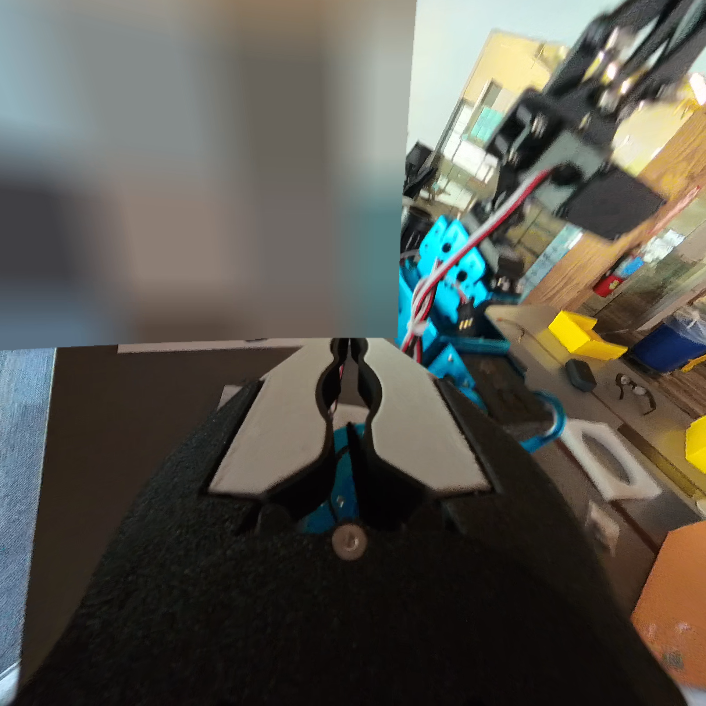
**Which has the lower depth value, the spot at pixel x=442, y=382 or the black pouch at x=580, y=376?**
spot at pixel x=442, y=382

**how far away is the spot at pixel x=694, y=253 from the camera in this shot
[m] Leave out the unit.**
3.373

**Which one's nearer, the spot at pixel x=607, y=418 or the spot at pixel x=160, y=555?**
spot at pixel x=160, y=555

